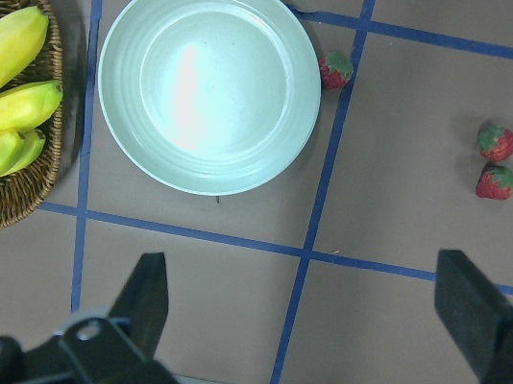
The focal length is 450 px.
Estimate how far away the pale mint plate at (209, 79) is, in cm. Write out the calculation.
Real size ~ 19.4 cm
Opposite edges: (98, 84), (319, 84)
Apparent size = 319 - 98 = 221 px
Depth = focal length * real size / apparent size = 450 * 19.4 / 221 = 39.5 cm
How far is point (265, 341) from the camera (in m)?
0.507
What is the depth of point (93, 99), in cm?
42.6
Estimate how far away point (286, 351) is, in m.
0.512
